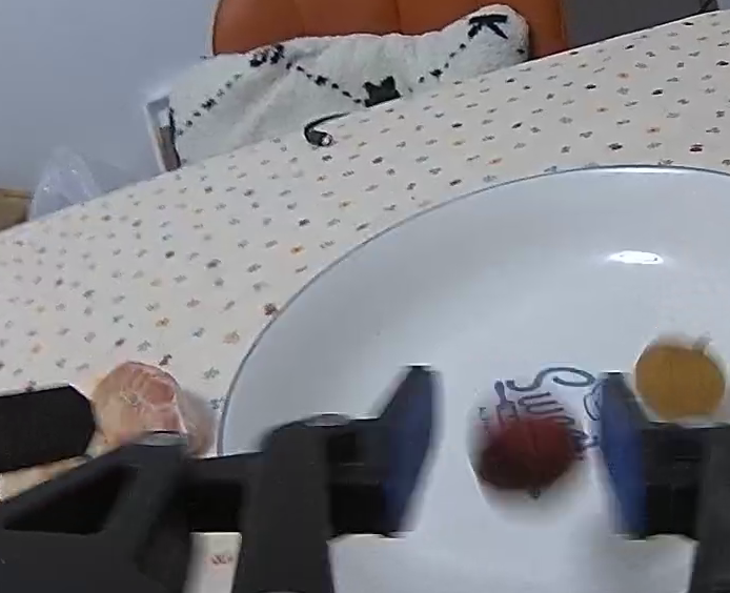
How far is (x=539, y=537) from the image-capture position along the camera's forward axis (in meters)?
0.210

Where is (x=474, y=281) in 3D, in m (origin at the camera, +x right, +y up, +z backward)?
(0.043, 0.006, -0.304)

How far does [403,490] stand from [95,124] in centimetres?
191.4

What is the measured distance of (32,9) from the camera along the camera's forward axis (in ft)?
5.531

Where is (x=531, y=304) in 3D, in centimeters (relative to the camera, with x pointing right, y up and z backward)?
(6.3, -0.3, -29.3)

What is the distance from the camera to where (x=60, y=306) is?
1.504 ft

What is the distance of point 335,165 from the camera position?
500 millimetres

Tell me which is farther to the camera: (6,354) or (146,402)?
(6,354)

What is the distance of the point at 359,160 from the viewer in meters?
0.496

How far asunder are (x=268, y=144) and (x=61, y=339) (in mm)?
232

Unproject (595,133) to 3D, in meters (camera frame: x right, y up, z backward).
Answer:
(0.128, 0.091, -0.419)

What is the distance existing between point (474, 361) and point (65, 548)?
0.733ft

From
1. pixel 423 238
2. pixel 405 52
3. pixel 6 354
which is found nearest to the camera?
pixel 423 238

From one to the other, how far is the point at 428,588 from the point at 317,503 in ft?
0.449

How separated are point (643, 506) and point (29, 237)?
1.932 ft

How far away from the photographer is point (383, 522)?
0.099 meters

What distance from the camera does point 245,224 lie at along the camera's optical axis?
0.468 metres

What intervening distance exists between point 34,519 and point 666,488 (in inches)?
2.92

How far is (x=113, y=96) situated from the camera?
1803 mm

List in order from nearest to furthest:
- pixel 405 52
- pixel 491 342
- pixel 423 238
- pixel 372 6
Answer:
pixel 491 342
pixel 423 238
pixel 405 52
pixel 372 6

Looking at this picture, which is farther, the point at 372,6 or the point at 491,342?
the point at 372,6

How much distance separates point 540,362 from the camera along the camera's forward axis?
0.886 feet

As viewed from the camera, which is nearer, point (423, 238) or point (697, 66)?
point (423, 238)
